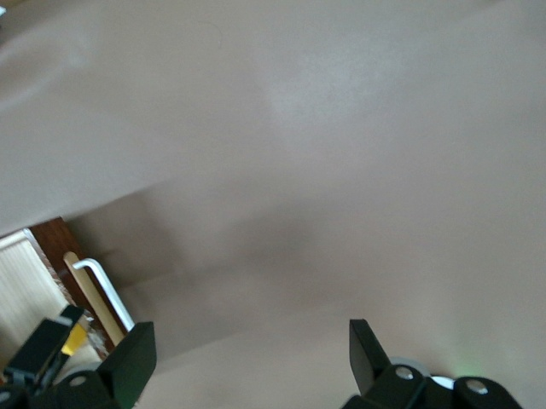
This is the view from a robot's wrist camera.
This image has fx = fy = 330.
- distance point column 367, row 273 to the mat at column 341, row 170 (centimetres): 21
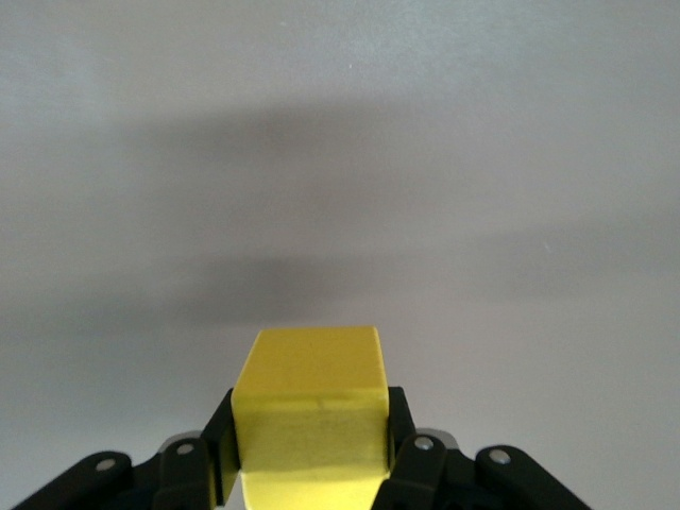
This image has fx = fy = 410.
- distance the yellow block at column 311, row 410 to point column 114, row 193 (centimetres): 23
